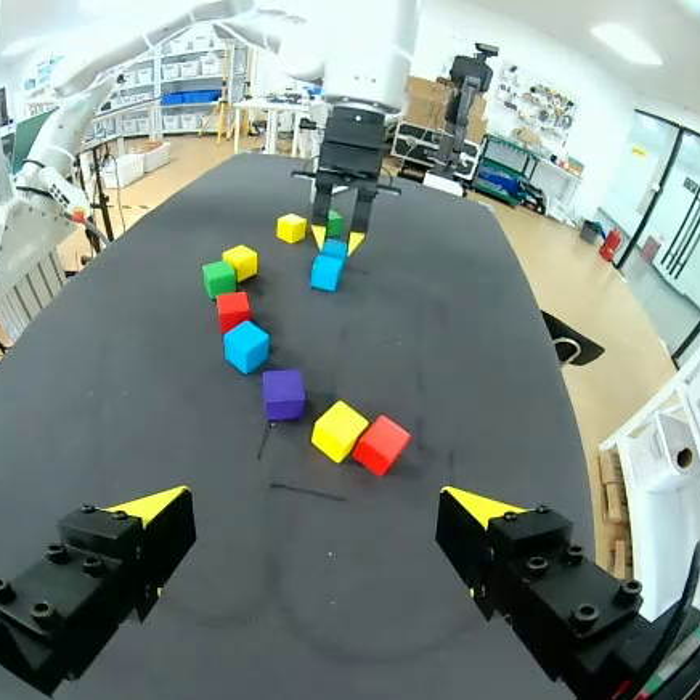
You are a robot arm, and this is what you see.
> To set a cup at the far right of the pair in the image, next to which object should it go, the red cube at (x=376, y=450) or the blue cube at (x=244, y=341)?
The red cube
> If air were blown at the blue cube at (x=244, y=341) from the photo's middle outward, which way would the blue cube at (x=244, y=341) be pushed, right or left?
Left
